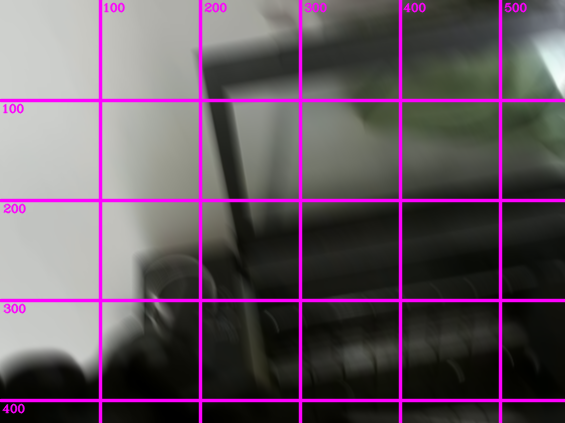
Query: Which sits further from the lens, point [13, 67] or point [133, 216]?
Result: It would be point [133, 216].
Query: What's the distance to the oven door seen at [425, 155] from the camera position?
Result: Looks like 18 in.
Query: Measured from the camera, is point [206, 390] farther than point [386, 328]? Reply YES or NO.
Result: NO
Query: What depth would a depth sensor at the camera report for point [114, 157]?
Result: 16 in from the camera.
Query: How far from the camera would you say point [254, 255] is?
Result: Maybe 17 in.
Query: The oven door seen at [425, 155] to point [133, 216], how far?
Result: 9 in
